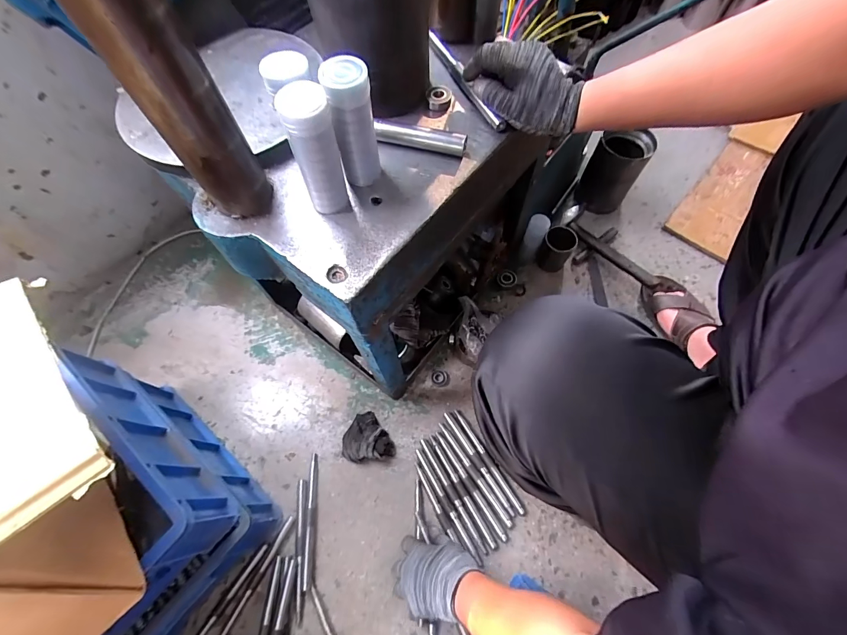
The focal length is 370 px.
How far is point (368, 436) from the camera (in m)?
0.699
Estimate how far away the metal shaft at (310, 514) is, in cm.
67.6
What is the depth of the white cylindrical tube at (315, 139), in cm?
36.2
